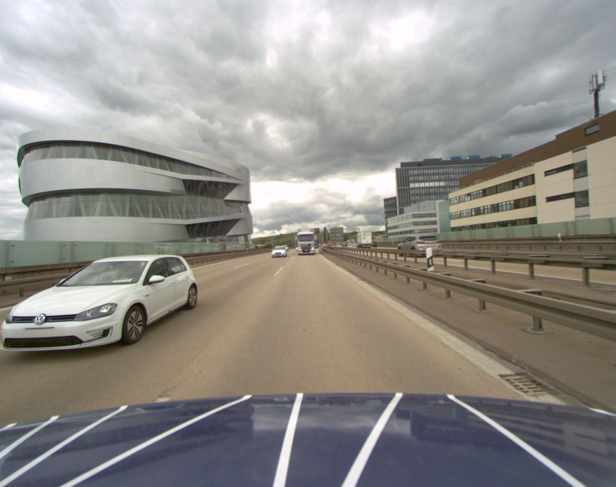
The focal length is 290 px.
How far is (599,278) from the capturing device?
321 inches

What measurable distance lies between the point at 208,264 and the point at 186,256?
209 centimetres

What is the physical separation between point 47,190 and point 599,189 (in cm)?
10441

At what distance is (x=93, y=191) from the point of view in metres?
71.6

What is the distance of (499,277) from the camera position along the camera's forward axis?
328 inches

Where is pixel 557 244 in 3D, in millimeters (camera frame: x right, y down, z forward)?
(18950, 143, 22894)

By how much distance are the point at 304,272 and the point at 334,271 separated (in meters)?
1.53

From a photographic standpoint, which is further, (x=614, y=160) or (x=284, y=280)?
(x=614, y=160)

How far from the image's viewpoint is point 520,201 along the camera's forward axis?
6283 cm

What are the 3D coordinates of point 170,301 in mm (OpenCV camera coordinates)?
(-2919, 1228, 6094)

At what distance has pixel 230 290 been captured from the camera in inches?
432

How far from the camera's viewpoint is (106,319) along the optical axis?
4.44 m

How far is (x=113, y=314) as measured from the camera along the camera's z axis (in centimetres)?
446

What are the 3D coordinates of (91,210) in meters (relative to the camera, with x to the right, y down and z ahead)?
(-53.10, -7.96, 70.25)

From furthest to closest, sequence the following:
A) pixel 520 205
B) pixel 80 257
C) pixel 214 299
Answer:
pixel 520 205, pixel 80 257, pixel 214 299

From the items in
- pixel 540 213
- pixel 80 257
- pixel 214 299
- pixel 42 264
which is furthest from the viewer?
pixel 540 213

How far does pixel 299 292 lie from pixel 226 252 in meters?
32.0

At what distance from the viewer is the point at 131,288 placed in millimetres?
5241

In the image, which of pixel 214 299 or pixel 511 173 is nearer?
pixel 214 299

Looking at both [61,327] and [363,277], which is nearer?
[61,327]

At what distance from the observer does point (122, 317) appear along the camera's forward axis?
4.49 m

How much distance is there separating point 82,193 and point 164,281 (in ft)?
277

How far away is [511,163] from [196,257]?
2857 inches
